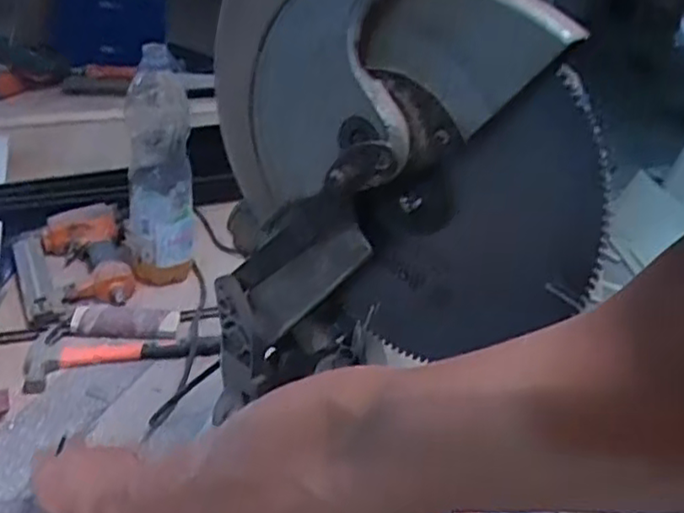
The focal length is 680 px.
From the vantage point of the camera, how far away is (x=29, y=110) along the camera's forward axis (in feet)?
5.07

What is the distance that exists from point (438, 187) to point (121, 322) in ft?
1.85

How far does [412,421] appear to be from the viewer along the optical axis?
305 mm

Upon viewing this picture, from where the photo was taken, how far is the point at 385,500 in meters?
0.33

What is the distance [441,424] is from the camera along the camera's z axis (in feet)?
0.97

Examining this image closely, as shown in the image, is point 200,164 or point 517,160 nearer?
point 517,160

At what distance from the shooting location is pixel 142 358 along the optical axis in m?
0.81

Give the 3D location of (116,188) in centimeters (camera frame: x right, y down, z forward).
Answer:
(-34.3, -10.3, 101.7)

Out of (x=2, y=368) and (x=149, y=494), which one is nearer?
(x=149, y=494)

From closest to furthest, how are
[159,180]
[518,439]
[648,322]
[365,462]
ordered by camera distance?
[648,322] < [518,439] < [365,462] < [159,180]

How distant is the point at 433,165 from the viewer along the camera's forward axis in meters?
0.41

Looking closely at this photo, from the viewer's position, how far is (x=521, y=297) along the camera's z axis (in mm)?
472

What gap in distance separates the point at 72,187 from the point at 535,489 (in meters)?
0.92

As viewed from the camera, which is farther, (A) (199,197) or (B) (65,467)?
(A) (199,197)

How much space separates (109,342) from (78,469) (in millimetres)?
320

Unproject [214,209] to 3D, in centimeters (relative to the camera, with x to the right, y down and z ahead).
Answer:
(-21.0, -7.7, 111.0)

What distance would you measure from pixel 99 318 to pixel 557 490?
0.68 meters

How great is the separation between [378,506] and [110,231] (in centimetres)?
78.8

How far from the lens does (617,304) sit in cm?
26.9

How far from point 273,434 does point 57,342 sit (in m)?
0.53

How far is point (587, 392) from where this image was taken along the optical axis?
0.26 m

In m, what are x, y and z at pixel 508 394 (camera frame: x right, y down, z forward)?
(0.067, 0.056, 0.275)

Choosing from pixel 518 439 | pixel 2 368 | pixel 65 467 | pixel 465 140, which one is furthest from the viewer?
pixel 2 368
